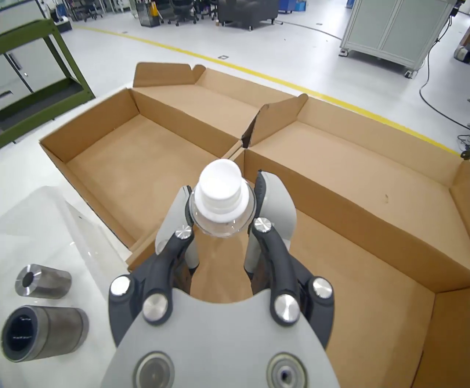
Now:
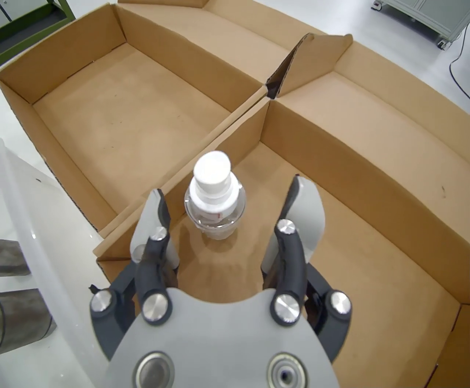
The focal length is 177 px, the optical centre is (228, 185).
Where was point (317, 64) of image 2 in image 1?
[278, 120]
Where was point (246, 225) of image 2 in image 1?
[238, 242]
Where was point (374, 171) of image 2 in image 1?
[324, 190]
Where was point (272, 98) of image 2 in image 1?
[246, 148]
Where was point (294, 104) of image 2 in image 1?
[263, 150]
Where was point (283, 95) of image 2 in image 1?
[254, 145]
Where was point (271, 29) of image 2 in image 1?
[248, 94]
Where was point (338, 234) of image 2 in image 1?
[313, 243]
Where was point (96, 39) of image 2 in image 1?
[117, 113]
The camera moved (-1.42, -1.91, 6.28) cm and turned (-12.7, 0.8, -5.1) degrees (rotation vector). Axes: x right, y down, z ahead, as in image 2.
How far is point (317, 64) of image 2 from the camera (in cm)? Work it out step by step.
In image 1: (278, 120)
Lens distortion: too large to triangulate
Depth by eye ~ 20.3 cm
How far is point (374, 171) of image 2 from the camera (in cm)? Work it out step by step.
In image 1: (324, 190)
Lens distortion: too large to triangulate
Depth by eye ~ 15.2 cm
